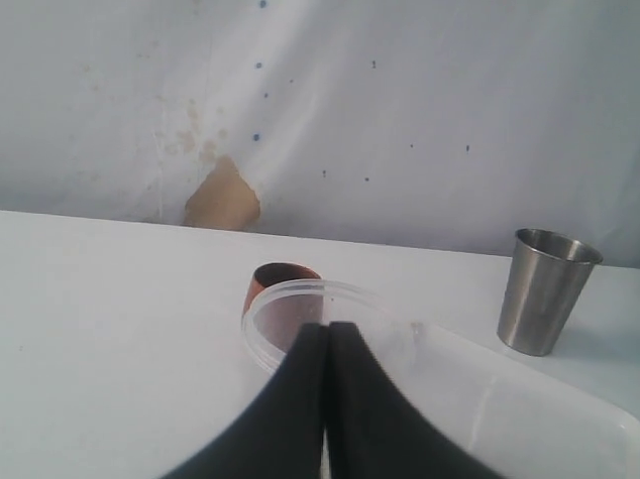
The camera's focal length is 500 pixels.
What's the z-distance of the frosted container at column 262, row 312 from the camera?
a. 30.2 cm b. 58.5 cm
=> a
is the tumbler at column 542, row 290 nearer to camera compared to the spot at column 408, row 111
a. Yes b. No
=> a
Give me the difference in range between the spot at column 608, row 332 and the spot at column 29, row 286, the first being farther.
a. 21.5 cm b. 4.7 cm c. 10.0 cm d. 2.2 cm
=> c
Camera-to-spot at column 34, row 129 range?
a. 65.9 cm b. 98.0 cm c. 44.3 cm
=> a
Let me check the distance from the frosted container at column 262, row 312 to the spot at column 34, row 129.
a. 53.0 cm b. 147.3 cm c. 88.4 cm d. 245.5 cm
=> a
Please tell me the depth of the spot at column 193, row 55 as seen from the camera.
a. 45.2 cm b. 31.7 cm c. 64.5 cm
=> c
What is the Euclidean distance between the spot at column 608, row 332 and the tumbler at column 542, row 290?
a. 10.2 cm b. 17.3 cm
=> b
